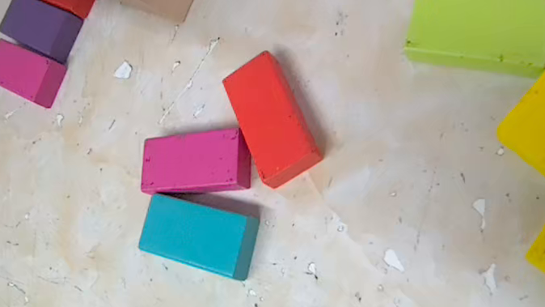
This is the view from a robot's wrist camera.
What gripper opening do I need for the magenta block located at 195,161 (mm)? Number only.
30
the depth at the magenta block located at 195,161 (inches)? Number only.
11.4
